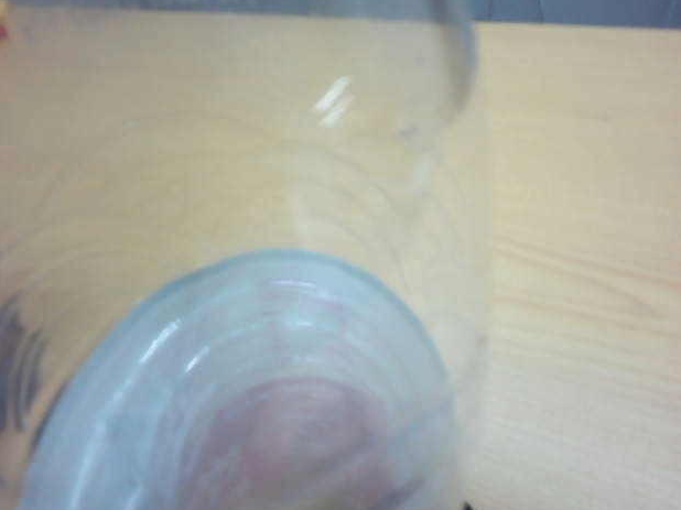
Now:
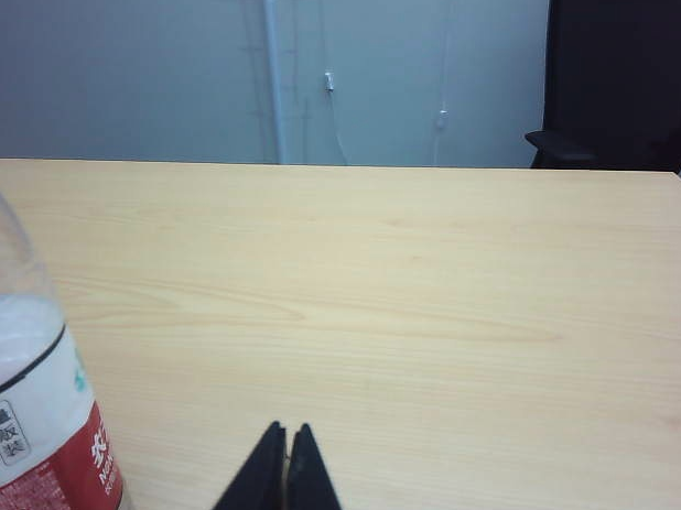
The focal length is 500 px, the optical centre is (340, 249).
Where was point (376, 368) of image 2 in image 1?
out of view
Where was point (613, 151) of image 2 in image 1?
out of view
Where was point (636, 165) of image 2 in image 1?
out of view
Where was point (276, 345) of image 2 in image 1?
[623, 375]
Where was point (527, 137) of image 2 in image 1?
out of view
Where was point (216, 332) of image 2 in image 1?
[508, 328]
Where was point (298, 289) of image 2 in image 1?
[625, 259]
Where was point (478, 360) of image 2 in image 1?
out of view
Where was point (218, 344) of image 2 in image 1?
[519, 355]
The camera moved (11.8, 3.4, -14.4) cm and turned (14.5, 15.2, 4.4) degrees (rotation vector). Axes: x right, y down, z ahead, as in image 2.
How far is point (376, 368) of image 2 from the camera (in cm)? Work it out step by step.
Match in image 1: out of view, so can't triangulate
Depth by eye ≈ 34.6 cm
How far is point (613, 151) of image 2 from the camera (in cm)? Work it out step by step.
Match in image 1: out of view, so can't triangulate
Depth by eye ≈ 141.5 cm
